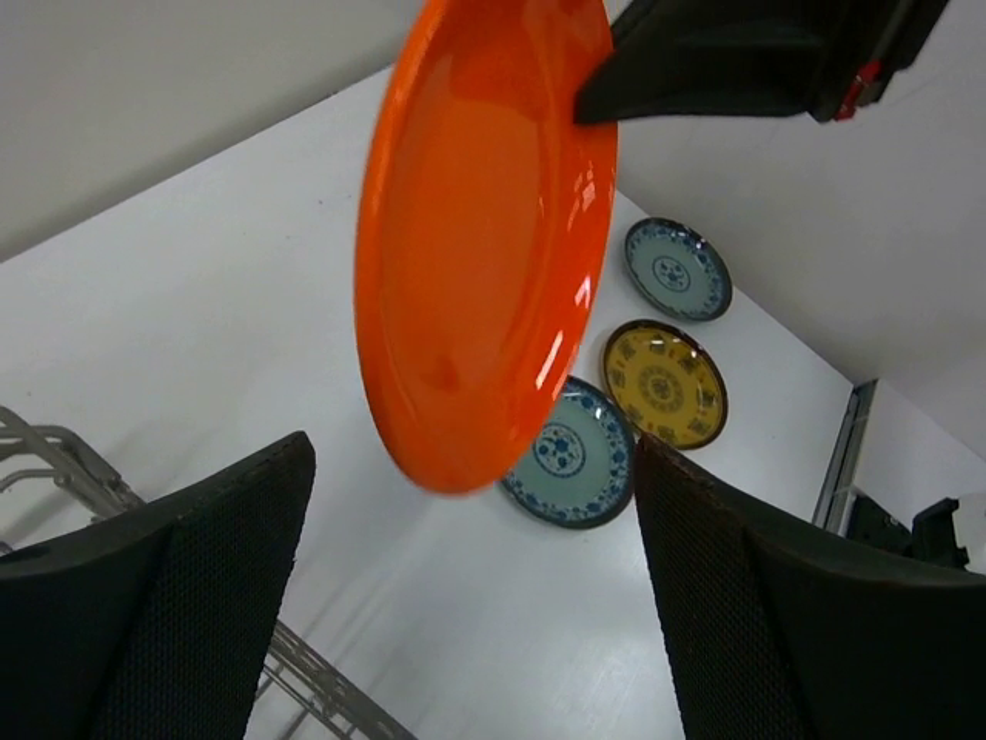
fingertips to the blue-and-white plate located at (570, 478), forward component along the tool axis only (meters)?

Approximately 0.194 meters.

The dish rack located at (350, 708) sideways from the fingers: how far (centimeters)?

8.8 centimeters to the left.

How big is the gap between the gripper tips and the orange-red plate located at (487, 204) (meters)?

Approximately 0.081 meters.

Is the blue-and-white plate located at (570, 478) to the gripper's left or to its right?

Right.

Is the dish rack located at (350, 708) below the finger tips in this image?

Yes.

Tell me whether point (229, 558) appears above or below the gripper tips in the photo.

Below.

